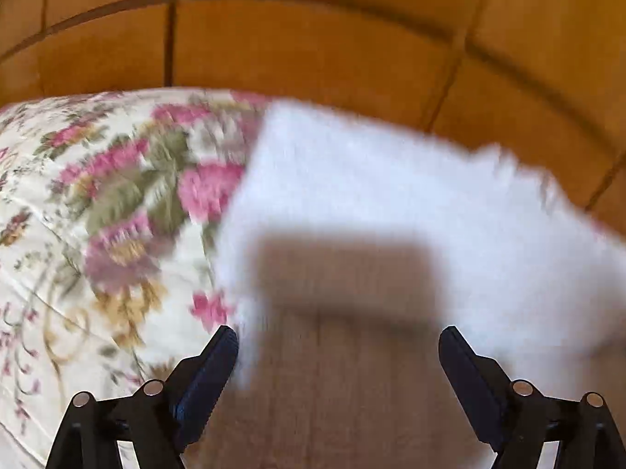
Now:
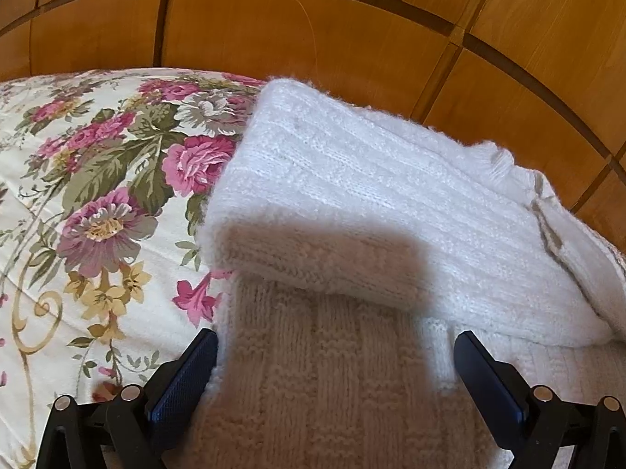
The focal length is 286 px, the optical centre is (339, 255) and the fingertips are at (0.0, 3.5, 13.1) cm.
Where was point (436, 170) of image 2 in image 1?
[436, 185]
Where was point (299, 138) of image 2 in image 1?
[302, 162]
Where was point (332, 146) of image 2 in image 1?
[333, 169]
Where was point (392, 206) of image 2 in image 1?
[391, 223]
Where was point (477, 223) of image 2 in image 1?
[478, 232]
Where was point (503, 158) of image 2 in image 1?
[506, 168]
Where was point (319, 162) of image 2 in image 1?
[321, 184]
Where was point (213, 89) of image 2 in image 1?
[223, 112]
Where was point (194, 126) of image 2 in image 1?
[206, 150]
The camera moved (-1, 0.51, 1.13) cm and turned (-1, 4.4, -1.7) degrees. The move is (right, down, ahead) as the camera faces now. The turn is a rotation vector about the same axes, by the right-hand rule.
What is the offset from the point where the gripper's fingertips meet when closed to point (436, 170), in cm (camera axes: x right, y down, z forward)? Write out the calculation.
Match in image 1: (436, 185)
Lens distortion: small
Corrected for the turn = (436, 185) rotated by (1, -4.4, 1.7) degrees = (414, 184)
Disparity in x = 414 − 436 = -22 px
Pixels from centre = 414 − 339 = 75 px
Depth = (focal length × move right − pixels from centre × move ahead) / disparity = (286 × (-1) − 75 × 1.13) / (-22) = (-286 − 84.75) / (-22) = -370.75 / (-22) = 16.9 cm
Right of the camera ≈ 6.2 cm
Down from the camera ≈ -5.4 cm
From the fingertips = (right, down, depth) − fingertips = (6.2, -5.4, 16.9) − (0.0, 3.5, 13.1) = (6.2, -8.9, 3.8) cm
Between the fingers? no
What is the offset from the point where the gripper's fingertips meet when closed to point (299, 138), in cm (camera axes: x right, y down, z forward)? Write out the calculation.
Match in image 1: (302, 162)
Lens distortion: small
Corrected for the turn = (302, 162) rotated by (1, -4.4, 1.7) degrees = (282, 154)
Disparity in x = 282 − 299 = -17 px
Pixels from centre = 282 − 339 = -57 px
Depth = (focal length × move right − pixels from centre × move ahead) / disparity = (286 × (-1) − (-57) × 1.13) / (-17) = (-286 − (-64.41)) / (-17) = -221.59 / (-17) = 13.0 cm
Right of the camera ≈ -1.9 cm
Down from the camera ≈ -5.8 cm
From the fingertips = (right, down, depth) − fingertips = (-1.9, -5.8, 13.0) − (0.0, 3.5, 13.1) = (-1.9, -9.3, -0.1) cm
Between the fingers? no
